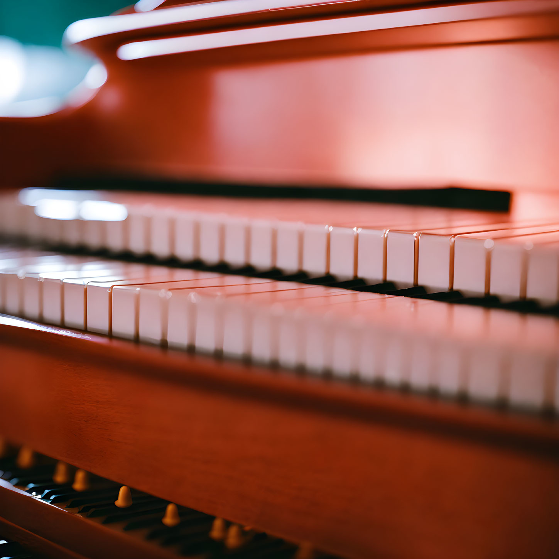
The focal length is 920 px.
> So how far away from us is the white piano key at pixel x=169, y=303 in this picture?
(1) 557 mm
(2) 275 mm
(1) 557 mm
